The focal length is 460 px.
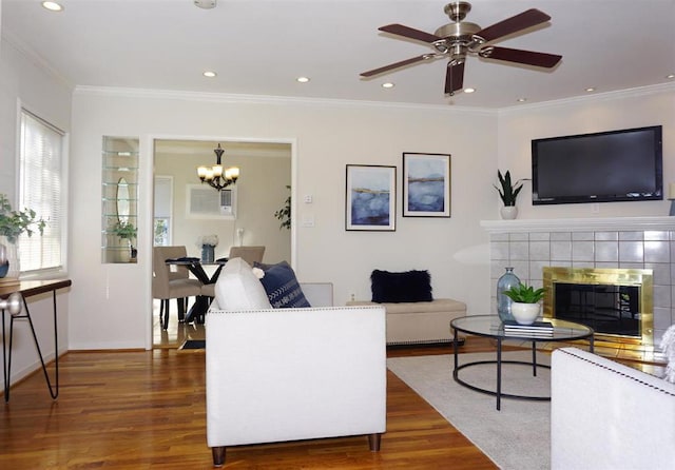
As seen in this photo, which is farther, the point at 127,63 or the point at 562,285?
the point at 562,285

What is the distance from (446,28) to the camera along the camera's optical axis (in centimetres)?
248

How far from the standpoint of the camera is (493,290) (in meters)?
5.04

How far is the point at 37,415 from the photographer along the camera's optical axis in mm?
2775

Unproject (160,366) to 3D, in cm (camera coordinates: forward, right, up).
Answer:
(385, -146, -109)

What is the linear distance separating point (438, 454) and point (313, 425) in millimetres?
634

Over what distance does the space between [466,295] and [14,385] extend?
13.5ft

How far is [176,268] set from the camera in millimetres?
6898

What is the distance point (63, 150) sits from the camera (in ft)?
13.9

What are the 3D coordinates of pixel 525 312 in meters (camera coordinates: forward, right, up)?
(3.10, 1.26, -0.52)

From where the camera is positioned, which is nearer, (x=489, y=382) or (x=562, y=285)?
(x=489, y=382)

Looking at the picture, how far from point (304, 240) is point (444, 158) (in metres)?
1.76

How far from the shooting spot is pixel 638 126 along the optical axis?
14.6 ft

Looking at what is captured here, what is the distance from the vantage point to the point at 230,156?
7.70 m

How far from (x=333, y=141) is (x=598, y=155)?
264cm

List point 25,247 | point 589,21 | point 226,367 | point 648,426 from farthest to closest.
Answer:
point 25,247 > point 589,21 > point 226,367 > point 648,426

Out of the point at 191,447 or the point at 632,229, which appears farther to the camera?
the point at 632,229

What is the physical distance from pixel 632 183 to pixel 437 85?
6.89 ft

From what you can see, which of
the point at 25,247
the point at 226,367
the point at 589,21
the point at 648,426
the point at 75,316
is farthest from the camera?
the point at 75,316

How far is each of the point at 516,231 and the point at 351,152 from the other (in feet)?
6.30

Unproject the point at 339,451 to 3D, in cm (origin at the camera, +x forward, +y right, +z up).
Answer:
(229, 1, -107)

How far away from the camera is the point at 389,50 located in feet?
11.6

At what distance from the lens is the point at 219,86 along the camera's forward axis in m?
4.34
